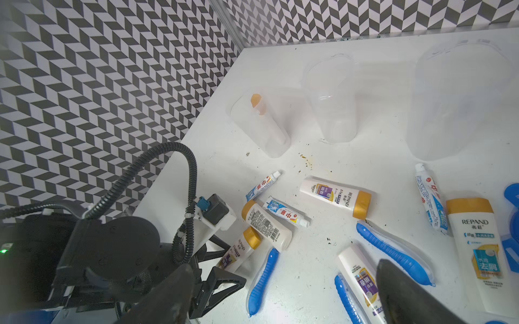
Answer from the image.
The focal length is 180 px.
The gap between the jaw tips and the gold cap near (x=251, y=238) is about 26 cm.
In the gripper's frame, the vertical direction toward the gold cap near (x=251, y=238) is down.
